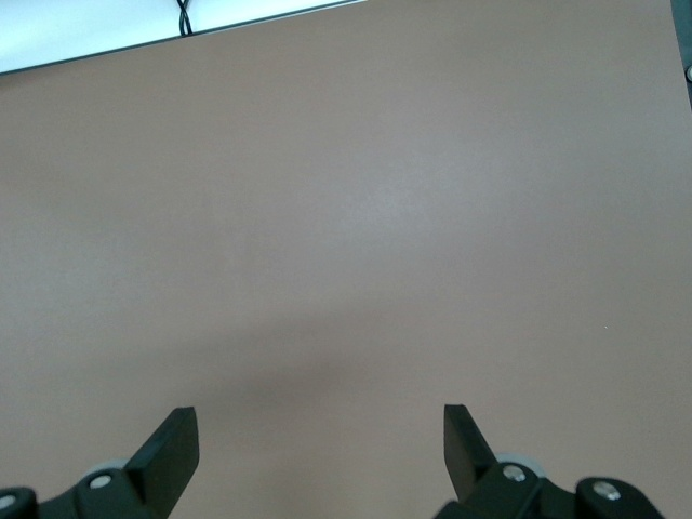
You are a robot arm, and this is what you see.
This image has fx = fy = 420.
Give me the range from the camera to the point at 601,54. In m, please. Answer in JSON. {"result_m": 0.64}
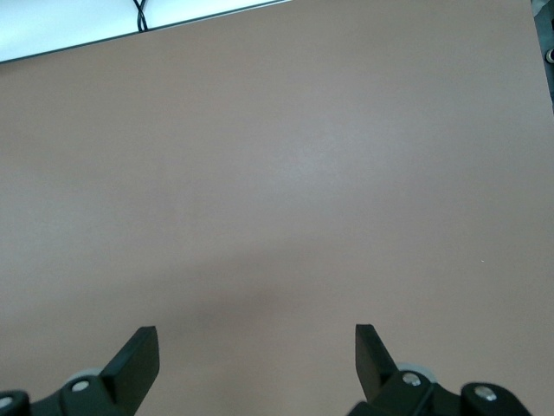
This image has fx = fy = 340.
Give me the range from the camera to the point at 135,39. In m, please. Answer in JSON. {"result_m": 0.65}
